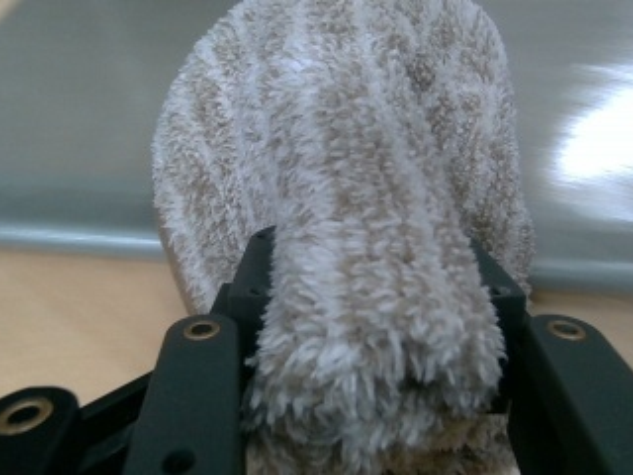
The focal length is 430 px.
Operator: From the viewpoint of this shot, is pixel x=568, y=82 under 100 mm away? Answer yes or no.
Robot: No
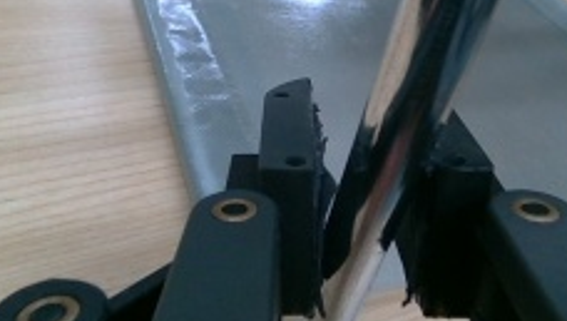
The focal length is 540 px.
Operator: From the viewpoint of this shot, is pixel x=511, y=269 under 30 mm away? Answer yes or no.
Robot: No
